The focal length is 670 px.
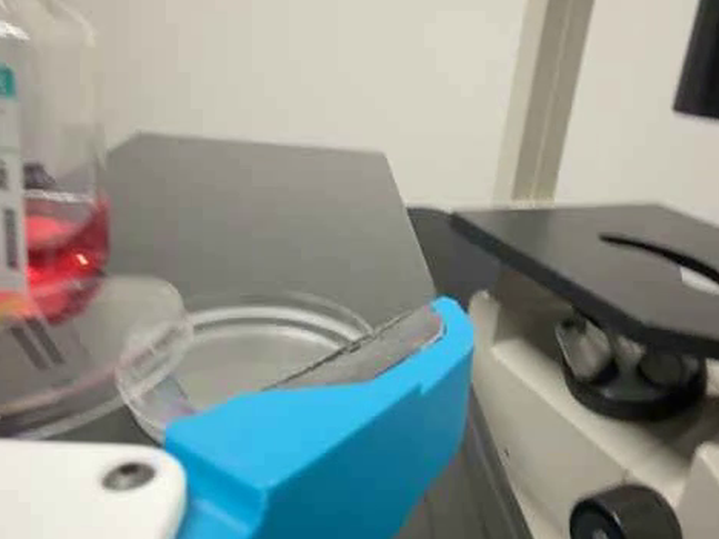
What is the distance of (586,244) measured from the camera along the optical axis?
36.9 cm

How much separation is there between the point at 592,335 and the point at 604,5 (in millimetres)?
878

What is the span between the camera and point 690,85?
33.0 centimetres

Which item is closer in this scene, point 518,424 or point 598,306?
point 598,306

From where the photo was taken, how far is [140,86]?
1075 mm

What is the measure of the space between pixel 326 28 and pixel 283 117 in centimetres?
16.1

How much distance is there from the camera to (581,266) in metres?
0.336

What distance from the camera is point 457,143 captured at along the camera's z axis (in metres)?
1.141

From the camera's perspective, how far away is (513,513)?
200mm

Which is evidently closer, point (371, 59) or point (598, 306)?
point (598, 306)

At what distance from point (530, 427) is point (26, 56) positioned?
0.322m

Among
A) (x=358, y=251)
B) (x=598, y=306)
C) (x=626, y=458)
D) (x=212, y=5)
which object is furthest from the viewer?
(x=212, y=5)

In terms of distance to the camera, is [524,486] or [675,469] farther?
[524,486]

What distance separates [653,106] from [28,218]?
1084mm

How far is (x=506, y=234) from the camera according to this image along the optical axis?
37.2 centimetres

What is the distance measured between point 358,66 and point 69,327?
35.36 inches

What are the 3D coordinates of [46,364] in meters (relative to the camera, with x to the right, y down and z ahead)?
(-0.112, 0.034, 0.246)

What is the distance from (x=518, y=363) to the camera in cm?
42.0

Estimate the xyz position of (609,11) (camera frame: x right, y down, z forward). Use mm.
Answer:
(402, -416, 1052)

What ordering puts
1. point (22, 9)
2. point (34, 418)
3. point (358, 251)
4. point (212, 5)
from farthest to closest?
point (212, 5) → point (358, 251) → point (22, 9) → point (34, 418)

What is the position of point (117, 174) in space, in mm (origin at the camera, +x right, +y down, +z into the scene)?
(-186, -74, 518)

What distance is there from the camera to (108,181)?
1.618 ft

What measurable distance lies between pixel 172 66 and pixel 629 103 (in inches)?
29.77
